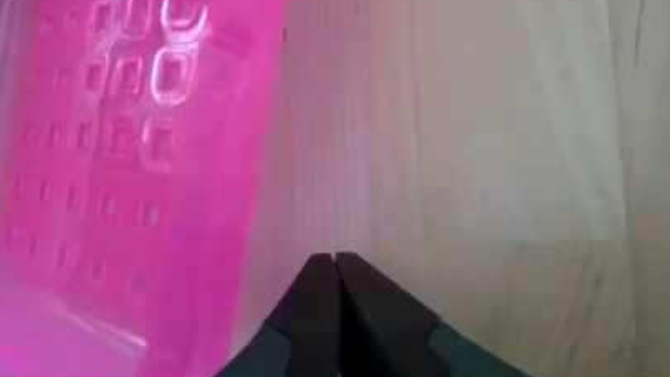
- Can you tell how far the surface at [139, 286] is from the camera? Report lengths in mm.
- About 128 mm
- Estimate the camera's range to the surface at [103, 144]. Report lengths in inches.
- About 5.3 in
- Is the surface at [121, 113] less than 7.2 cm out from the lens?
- No
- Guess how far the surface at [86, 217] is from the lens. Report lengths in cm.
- About 13.6 cm
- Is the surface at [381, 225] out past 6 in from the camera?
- No
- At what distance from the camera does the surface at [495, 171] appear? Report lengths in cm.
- About 10.1 cm
